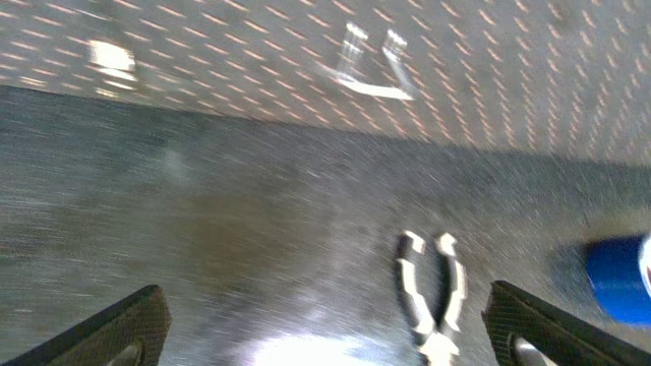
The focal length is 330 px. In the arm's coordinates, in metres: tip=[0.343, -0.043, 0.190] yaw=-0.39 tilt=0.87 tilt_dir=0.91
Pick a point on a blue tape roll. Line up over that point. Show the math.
Blue tape roll: pixel (620, 254)
Spot straight below the gripper: (263, 304)
Offset right in the picture ≈ 0.334 m
Offset up in the picture ≈ 0.055 m
Picture right, in the arm's axes = (cos(yaw), sin(yaw)) = (cos(-0.39), sin(-0.39)) = (0.925, -0.380)
Picture up, in the arm's axes = (-sin(yaw), cos(yaw)) = (0.380, 0.925)
Move = offset right · picture right + offset up · picture up = 0.334 · (0.925, -0.380) + 0.055 · (0.380, 0.925) = (0.330, -0.076) m
Target = tip + move = (0.343, -0.043) + (0.330, -0.076) = (0.673, -0.119) m
Length of the move = √(0.330² + (-0.076)²) = 0.339 m
Already lined up (within 0.02 m)? 0.339 ≥ 0.02, so no
